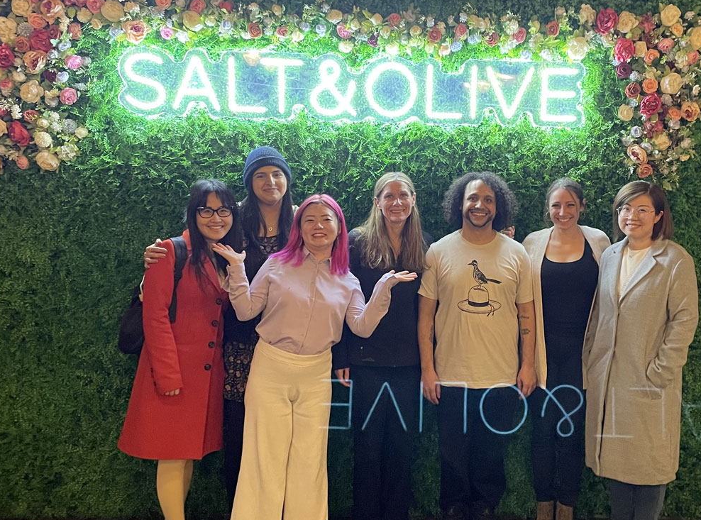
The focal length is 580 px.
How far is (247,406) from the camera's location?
2516 millimetres

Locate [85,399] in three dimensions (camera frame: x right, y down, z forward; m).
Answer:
(-1.37, 0.72, 3.00)

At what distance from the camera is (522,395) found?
272cm

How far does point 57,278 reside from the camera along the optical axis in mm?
2988

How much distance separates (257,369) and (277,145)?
46.3 inches

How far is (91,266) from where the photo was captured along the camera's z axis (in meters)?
2.98

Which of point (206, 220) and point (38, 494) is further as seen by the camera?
point (38, 494)

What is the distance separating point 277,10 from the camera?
299 centimetres

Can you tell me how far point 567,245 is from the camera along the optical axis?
9.10ft

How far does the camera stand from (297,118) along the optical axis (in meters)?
3.01

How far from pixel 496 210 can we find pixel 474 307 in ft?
1.57

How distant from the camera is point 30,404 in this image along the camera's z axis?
2.99 metres

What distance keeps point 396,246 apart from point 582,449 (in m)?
1.42

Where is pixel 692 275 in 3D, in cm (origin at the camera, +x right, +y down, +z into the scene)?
(154, 7, 257)

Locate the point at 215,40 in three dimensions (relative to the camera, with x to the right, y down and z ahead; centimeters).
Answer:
(-70, -114, 302)

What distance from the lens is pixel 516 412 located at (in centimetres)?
296

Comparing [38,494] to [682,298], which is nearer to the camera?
[682,298]

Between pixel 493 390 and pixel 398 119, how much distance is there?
1457 millimetres

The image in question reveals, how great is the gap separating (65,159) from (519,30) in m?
2.42

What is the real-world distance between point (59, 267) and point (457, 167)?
2.11 metres
